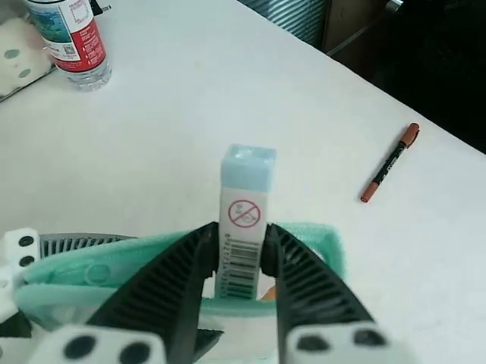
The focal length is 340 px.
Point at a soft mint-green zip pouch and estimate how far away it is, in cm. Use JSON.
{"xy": [99, 272], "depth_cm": 14.5}
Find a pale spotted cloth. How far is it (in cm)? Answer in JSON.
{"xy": [13, 57], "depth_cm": 40.7}
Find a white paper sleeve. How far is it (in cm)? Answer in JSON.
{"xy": [244, 200], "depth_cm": 12.4}
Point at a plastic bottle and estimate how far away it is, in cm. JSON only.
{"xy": [72, 41], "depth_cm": 38.4}
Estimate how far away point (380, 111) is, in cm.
45.5
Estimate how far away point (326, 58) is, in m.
0.501
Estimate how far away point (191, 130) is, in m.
0.419
